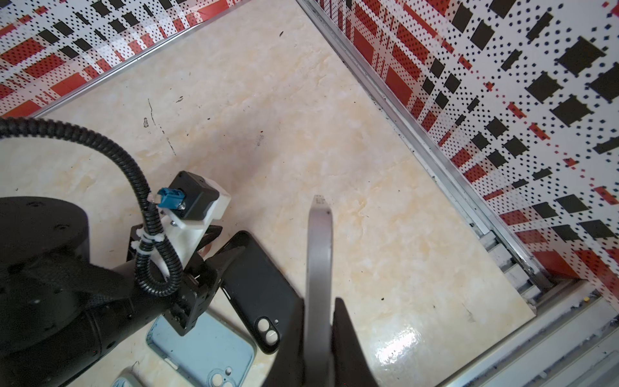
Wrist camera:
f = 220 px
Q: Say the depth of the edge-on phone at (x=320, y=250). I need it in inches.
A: 2.5 in.
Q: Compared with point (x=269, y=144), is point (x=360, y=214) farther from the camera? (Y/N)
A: N.
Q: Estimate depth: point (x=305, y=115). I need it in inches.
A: 14.8 in.
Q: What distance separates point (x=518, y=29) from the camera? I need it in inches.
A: 8.1 in.
